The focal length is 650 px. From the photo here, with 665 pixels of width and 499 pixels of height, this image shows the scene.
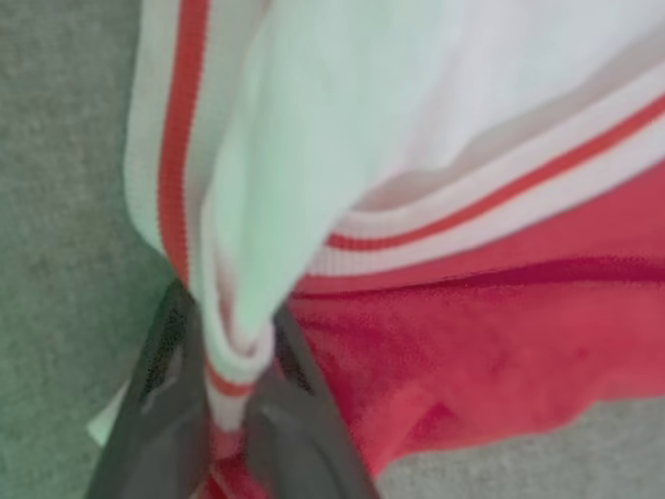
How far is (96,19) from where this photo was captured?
70 millimetres

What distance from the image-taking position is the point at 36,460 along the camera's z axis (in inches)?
3.24

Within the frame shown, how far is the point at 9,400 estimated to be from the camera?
0.258 ft

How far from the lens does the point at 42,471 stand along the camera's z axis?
0.273 ft

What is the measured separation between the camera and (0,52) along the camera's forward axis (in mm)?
67

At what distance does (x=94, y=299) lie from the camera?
7.9 cm

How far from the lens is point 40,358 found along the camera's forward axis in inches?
3.09

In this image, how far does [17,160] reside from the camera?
0.232 feet

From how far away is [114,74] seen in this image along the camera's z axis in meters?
0.072
